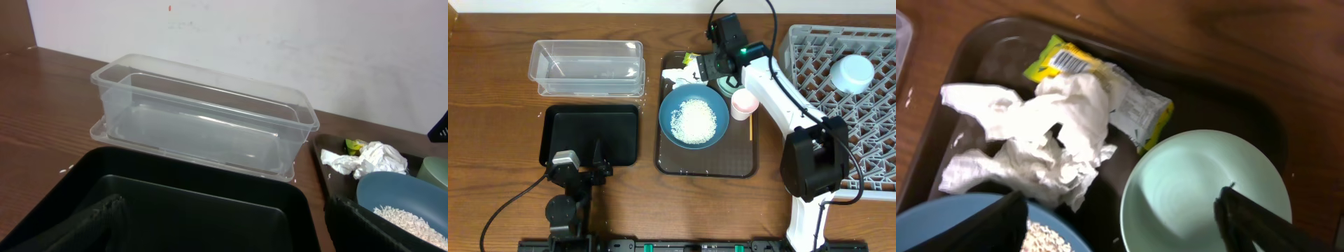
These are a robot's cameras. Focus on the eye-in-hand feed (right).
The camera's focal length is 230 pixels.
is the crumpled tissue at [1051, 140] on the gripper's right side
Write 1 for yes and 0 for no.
0
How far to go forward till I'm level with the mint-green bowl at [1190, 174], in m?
About 0.098 metres.
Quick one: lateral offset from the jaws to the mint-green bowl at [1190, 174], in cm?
Right: 6.5 centimetres.
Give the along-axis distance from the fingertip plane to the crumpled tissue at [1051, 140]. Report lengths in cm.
About 10.0 centimetres.
